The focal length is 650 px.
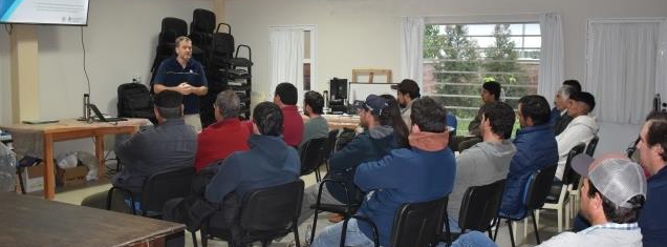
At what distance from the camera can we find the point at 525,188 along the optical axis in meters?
3.95

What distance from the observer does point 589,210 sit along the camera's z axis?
77.5 inches

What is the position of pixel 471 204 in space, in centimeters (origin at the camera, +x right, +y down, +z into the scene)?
(69, 41, 327)

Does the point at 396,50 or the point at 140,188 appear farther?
the point at 396,50

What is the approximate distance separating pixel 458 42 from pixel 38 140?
4.78 m

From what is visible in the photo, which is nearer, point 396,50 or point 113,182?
point 113,182

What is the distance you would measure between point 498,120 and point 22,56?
523 centimetres

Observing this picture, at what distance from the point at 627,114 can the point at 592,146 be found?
2351 mm

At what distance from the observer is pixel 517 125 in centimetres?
770

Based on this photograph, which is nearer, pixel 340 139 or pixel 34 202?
pixel 34 202

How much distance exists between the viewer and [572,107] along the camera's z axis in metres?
5.50

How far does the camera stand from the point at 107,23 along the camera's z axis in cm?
791

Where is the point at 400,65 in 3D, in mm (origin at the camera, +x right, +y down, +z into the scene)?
(838, -726, 8185)

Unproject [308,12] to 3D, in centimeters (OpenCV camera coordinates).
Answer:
(-33, -151, 883)

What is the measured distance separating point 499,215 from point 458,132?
162 inches

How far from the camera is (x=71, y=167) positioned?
687 centimetres

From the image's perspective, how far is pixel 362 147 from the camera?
3870 millimetres

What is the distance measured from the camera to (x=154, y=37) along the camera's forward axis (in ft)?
28.1

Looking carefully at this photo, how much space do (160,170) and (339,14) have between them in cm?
515

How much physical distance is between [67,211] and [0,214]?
8.5 inches

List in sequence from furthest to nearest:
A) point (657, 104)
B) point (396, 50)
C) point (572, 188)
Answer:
point (396, 50) → point (657, 104) → point (572, 188)

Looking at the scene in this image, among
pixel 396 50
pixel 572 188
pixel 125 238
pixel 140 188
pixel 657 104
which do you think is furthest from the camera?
pixel 396 50

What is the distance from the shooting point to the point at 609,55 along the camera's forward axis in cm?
697
